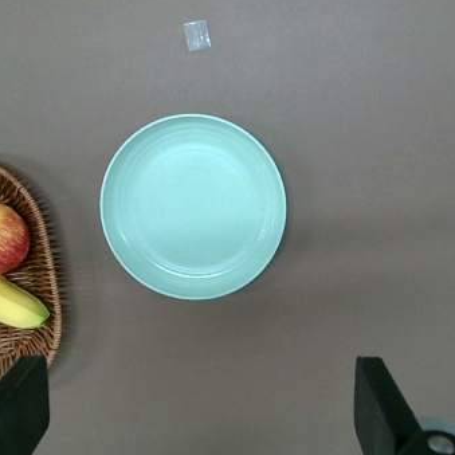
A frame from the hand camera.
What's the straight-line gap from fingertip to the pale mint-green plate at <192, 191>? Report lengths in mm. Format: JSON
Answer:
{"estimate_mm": 404}
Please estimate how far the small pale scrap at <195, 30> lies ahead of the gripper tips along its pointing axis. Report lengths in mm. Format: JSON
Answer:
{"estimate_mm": 405}
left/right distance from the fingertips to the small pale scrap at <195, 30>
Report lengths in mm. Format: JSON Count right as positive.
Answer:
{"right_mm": -34}
